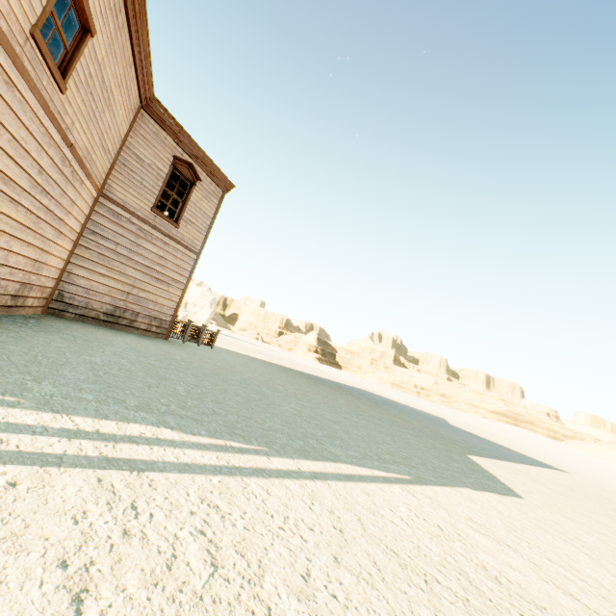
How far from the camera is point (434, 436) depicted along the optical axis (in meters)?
10.5

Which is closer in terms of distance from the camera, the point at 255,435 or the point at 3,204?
the point at 255,435

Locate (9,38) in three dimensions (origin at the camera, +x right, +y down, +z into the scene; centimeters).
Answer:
(-378, -340, 389)

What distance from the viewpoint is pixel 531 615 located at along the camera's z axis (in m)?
2.16

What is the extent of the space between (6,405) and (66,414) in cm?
43

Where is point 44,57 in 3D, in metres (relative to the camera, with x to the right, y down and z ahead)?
(-3.88, -3.69, 4.54)

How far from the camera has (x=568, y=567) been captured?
3.21 metres

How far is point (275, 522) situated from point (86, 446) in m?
1.58

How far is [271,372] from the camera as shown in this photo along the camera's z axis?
45.7 ft

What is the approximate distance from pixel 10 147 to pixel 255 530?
6.27 metres

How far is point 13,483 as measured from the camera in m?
1.74

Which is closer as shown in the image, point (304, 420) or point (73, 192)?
point (304, 420)

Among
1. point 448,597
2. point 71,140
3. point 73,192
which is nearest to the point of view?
point 448,597

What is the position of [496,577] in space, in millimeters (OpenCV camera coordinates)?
(1530, 2195, 2504)

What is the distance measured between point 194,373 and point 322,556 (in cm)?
567

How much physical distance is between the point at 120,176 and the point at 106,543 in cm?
1028

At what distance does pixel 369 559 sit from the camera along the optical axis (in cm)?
217

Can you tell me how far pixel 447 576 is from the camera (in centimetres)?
229

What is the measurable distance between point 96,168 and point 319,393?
981cm

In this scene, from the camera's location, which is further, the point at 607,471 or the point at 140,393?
the point at 607,471

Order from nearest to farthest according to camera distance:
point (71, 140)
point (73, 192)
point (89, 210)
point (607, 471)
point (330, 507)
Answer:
point (330, 507)
point (71, 140)
point (73, 192)
point (89, 210)
point (607, 471)

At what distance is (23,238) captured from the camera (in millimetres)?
5957

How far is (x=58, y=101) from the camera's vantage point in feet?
17.5
